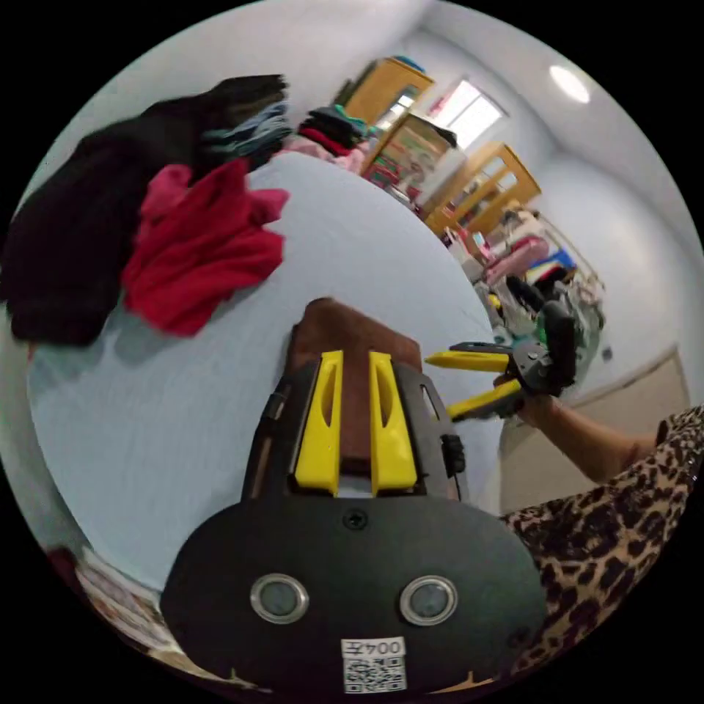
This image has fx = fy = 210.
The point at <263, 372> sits 332 mm from the camera.
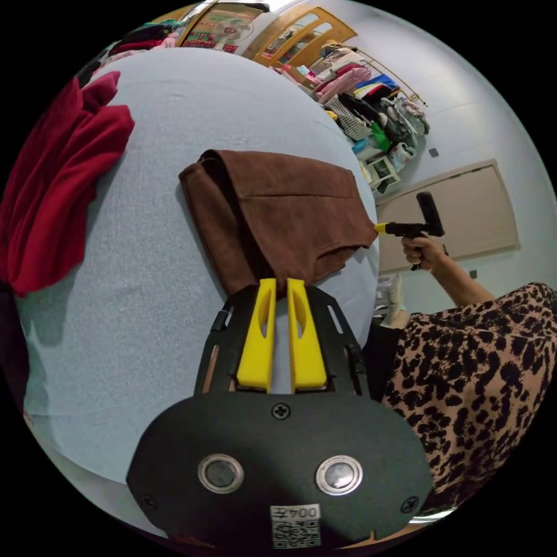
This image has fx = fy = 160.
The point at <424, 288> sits 2202 mm from the camera.
